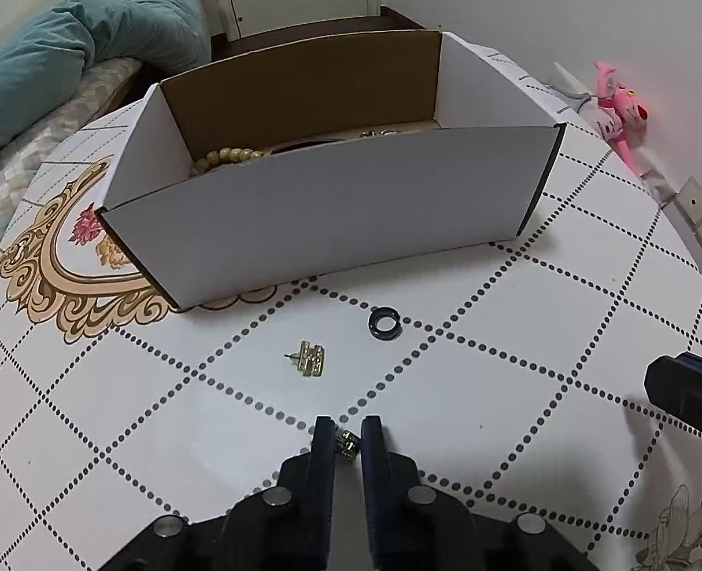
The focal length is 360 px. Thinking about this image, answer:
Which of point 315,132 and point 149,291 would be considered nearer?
point 149,291

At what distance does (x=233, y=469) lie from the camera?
11.9 cm

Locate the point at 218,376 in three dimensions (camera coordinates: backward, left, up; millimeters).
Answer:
(-140, 57, -38)

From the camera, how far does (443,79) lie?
7.86 inches

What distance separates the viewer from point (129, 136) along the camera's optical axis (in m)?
0.127

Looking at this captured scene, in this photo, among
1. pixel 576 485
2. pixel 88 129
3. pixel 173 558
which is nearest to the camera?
pixel 173 558

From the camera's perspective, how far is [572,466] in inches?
4.32

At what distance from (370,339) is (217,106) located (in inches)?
6.65

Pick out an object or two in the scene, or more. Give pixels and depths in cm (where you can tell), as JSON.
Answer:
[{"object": "black ring", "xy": [384, 324]}, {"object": "wooden bead bracelet", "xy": [226, 158]}, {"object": "gold earring", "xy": [309, 358], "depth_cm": 14.3}, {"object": "white cardboard box", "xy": [320, 218], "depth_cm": 13.4}]

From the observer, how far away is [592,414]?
121 mm

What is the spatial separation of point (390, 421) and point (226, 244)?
0.093 m

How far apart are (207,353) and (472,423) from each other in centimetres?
11.6

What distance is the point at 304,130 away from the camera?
22.1 cm

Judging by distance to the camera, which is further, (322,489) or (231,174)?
(231,174)

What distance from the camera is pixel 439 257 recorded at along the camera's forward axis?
0.168 metres

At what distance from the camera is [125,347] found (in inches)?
5.95

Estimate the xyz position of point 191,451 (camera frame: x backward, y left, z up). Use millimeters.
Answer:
(-123, 66, -66)

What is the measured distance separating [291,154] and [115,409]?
0.137 m
